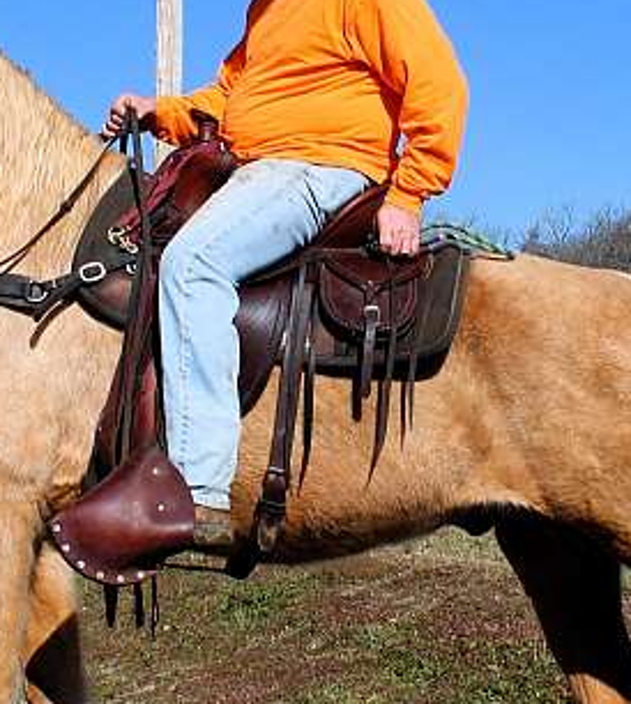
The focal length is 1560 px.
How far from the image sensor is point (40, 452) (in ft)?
18.4

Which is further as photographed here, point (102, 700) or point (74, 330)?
point (102, 700)

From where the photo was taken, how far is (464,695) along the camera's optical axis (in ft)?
30.0

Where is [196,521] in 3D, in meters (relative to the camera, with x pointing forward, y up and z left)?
(5.44, -0.58, 0.41)

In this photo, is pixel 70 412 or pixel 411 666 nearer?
pixel 70 412

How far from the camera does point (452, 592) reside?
1212cm

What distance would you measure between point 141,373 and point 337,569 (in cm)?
900

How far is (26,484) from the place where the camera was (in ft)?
18.4

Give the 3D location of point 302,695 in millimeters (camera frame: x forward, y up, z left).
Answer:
(10193, -2218, 79)

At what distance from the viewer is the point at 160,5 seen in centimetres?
1466

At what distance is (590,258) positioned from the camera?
5545 cm

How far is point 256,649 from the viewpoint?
39.6ft

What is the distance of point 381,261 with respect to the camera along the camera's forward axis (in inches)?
224

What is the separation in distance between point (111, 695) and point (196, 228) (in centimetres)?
674

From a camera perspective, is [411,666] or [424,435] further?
[411,666]

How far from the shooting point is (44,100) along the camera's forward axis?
6.25 meters

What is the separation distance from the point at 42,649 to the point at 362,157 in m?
2.27

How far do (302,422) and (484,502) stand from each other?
0.72 meters

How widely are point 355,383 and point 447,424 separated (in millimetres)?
370

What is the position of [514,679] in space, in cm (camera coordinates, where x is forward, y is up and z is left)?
(910, -190, -116)

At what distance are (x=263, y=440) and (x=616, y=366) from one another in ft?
4.25
